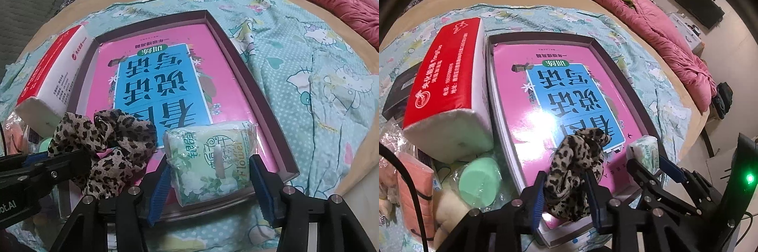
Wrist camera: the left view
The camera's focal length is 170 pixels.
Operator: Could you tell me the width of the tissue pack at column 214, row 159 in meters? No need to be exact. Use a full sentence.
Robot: The estimated width of the tissue pack at column 214, row 159 is 0.06 m.
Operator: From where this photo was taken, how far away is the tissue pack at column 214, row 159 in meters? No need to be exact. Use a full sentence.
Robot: Measured from the camera, the tissue pack at column 214, row 159 is 0.11 m away.
